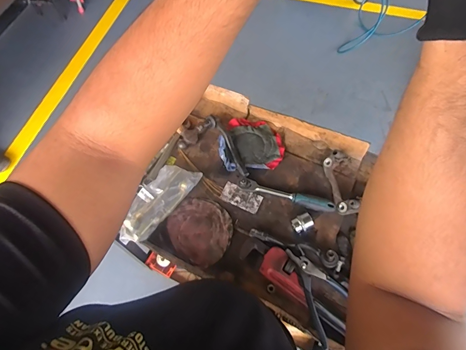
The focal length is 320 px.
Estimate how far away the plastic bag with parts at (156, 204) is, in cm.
75.4
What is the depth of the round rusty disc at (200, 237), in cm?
74.7
